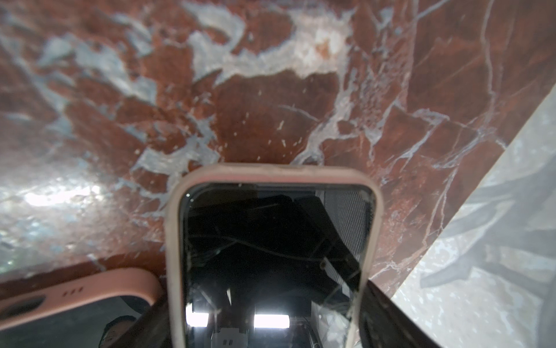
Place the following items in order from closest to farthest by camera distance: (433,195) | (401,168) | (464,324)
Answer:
(401,168)
(433,195)
(464,324)

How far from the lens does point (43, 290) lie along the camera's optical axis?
69 millimetres

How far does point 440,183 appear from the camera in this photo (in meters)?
0.136

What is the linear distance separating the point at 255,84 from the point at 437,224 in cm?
19.7

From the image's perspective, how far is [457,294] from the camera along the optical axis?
0.767 feet

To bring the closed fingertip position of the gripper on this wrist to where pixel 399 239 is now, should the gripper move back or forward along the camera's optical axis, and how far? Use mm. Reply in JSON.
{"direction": "forward", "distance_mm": 62}

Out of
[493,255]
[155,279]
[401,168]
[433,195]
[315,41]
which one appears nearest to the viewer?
[315,41]

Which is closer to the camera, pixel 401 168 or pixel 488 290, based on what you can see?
pixel 401 168

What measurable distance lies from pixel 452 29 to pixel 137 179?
0.127m

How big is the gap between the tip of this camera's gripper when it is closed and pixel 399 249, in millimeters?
132

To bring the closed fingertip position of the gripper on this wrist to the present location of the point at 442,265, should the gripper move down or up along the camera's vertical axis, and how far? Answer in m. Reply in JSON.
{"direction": "down", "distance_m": 0.056}

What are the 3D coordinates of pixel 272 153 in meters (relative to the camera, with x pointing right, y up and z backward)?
(0.000, 0.008, -0.076)

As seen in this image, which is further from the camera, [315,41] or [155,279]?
[155,279]

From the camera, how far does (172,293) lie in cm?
7.3

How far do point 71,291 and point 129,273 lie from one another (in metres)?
0.017

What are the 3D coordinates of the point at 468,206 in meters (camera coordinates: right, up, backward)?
(0.221, -0.033, -0.219)

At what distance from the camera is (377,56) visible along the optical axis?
7.1cm

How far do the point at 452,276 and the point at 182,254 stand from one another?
31.4cm

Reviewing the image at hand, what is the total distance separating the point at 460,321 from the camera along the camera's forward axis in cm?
23.2

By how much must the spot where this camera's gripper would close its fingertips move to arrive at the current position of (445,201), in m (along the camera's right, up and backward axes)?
(0.135, 0.031, -0.058)

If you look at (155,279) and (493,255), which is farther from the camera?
(493,255)

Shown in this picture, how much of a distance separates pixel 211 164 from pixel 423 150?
0.114 metres

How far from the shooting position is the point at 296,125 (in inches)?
2.89

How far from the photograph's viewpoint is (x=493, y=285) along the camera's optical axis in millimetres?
204

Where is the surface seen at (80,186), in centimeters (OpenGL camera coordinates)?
(-5.7, -0.3, -5.8)

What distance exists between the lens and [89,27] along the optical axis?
4.3 cm

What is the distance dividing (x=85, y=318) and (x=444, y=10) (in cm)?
16.8
